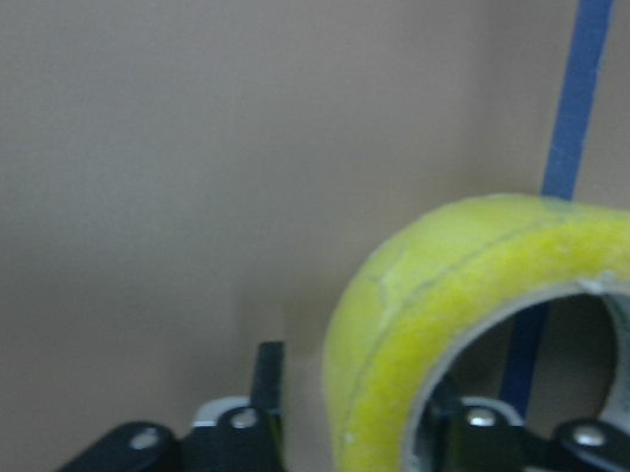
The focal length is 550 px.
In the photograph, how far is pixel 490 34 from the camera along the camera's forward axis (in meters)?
0.153

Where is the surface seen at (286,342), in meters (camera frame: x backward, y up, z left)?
(-0.167, -0.032, 0.009)

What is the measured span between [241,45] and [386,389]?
0.098 m

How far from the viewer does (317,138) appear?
156 mm

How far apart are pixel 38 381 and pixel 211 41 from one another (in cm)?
11.3

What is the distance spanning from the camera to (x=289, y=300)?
0.539ft

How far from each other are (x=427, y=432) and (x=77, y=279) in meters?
0.107

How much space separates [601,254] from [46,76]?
14.6cm

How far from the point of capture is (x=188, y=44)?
0.494 feet

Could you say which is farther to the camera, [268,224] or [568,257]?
[268,224]

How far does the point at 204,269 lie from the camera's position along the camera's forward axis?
162 millimetres

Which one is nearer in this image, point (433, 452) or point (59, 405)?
point (433, 452)

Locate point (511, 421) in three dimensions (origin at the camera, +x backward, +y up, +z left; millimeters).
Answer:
(-117, -39, -42)

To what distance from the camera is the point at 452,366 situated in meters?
0.170

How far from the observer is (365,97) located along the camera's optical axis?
155 millimetres

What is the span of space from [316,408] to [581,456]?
86 millimetres

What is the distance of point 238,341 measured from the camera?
166 millimetres

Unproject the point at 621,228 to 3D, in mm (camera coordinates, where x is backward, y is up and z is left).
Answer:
(-116, 2, -64)

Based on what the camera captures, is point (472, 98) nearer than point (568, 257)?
No

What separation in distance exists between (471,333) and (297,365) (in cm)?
6.6

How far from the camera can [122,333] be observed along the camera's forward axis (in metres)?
0.164
